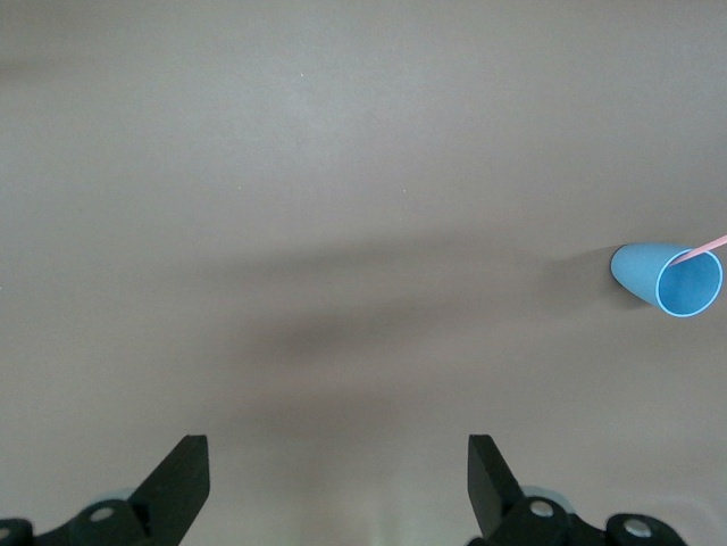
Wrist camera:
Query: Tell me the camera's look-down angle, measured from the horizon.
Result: 74 degrees
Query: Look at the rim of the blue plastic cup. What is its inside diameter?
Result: 0.067 m
